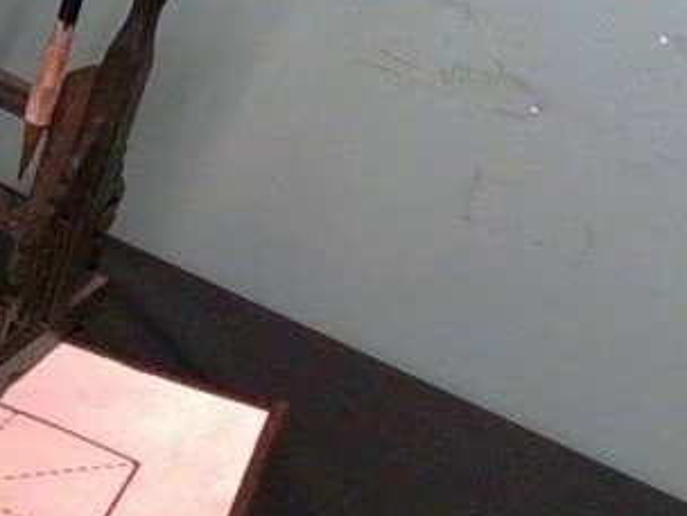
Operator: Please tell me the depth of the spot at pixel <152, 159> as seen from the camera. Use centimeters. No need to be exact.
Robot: 46 cm from the camera.
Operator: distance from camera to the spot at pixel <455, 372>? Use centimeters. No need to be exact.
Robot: The depth is 48 cm.
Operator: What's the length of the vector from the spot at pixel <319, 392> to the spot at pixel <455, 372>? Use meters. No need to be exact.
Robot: I get 0.09 m.
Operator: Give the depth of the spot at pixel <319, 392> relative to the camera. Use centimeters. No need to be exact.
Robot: Around 42 cm.
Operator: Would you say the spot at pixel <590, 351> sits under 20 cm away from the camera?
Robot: no
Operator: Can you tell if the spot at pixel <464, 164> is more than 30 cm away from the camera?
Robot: yes
